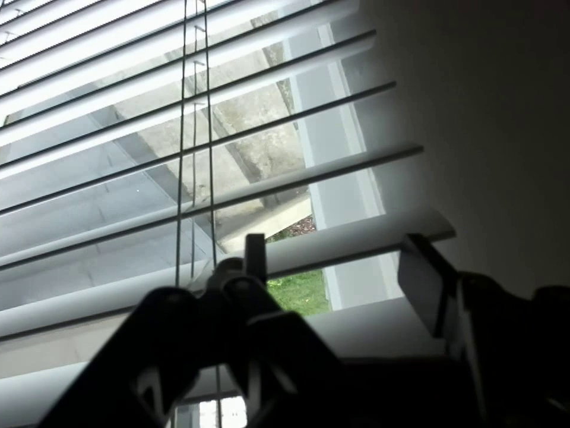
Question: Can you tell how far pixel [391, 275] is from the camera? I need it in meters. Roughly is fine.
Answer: 0.23 m

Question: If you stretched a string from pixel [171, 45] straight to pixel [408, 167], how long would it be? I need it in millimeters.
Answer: 212 mm

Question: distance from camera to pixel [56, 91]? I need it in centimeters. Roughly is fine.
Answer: 36 cm

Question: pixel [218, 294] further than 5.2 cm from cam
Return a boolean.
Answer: true

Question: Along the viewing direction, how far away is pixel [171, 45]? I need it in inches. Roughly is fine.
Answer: 13 in

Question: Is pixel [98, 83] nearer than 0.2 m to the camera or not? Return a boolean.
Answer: false

